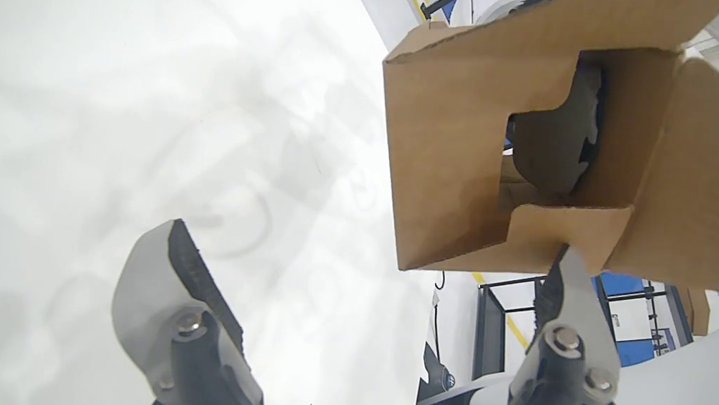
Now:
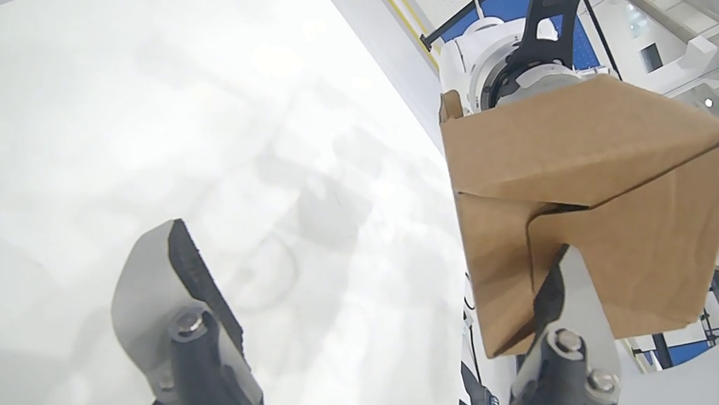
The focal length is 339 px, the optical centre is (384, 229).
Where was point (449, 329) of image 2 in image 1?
[418, 308]
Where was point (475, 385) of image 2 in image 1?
[434, 363]
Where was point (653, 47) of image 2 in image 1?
hidden
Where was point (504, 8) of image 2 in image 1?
out of view
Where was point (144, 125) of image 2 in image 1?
[111, 43]
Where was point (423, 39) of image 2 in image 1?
[423, 8]
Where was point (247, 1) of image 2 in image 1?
out of view
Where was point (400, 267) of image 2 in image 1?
[377, 237]
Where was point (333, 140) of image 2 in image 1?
[322, 95]
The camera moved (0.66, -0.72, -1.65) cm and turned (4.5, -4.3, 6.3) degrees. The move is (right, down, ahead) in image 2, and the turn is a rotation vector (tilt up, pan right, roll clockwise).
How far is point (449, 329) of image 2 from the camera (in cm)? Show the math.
Match in image 1: (418, 308)
Lens distortion: small
Corrected for the turn = (418, 308) rotated by (-4.5, 4.3, -6.3) degrees = (455, 332)
Shift in x = 455 - 449 = 6 px, too small to triangulate
Depth ≈ 50.6 cm
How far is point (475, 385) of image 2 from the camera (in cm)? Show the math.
Match in image 1: (434, 363)
Lens distortion: small
Corrected for the turn = (434, 363) rotated by (-4.5, 4.3, -6.3) degrees = (479, 389)
Shift in x = 479 - 475 = 4 px, too small to triangulate
Depth ≈ 94.5 cm
